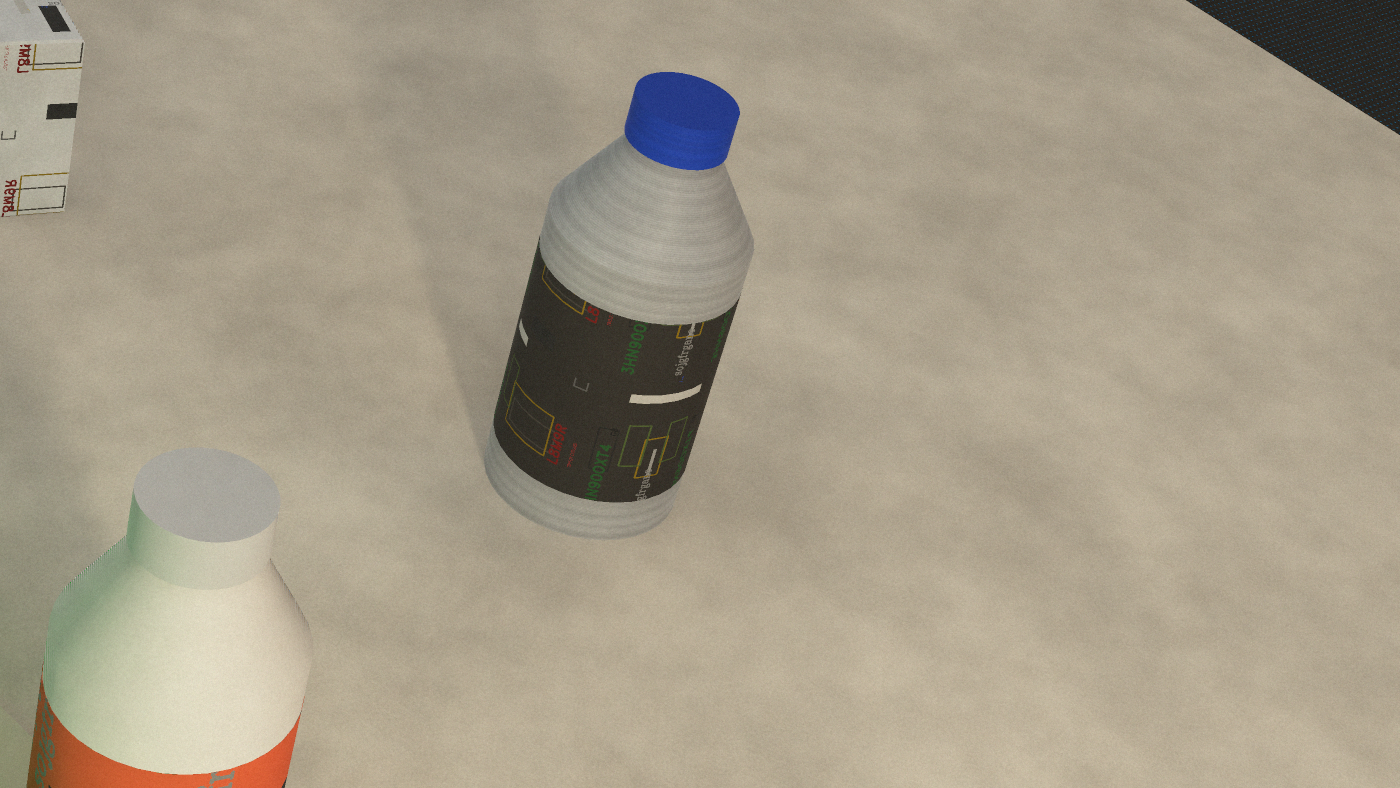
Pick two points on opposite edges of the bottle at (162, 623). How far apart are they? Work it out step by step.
Physical span: about 5.5 cm
Endpoints: (52, 609), (312, 643)
Span in pixels = sqrt((312 - 52)^2 + (643 - 609)^2) = 262 px
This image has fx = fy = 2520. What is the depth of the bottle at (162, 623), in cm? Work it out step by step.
Distance = focal length * physical span / span in pixels = 2520 * 5.5 / 262 = 52.9 cm
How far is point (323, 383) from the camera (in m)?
0.781
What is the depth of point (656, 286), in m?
0.699
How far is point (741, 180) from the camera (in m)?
0.941
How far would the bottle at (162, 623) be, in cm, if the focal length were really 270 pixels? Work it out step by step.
Distance = focal length * physical span / span in pixels = 270 * 5.5 / 262 = 5.7 cm
